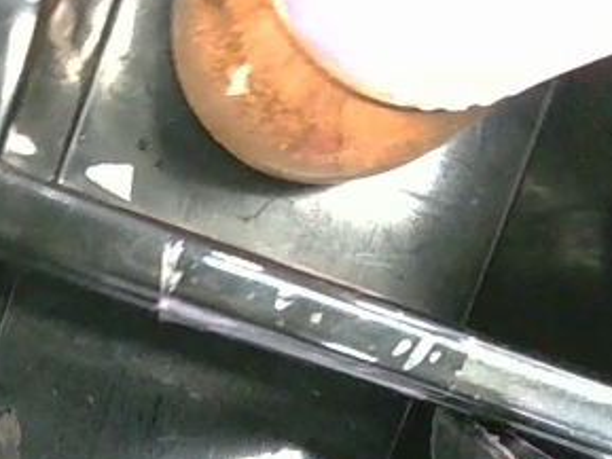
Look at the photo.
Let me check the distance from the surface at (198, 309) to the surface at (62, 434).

8.4 cm

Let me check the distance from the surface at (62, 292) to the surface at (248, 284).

8.0 cm

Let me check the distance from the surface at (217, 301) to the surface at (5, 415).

4.9 cm

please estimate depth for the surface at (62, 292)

18.2 cm

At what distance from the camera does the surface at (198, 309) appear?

11.7 cm

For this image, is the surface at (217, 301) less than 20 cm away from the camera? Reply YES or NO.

YES

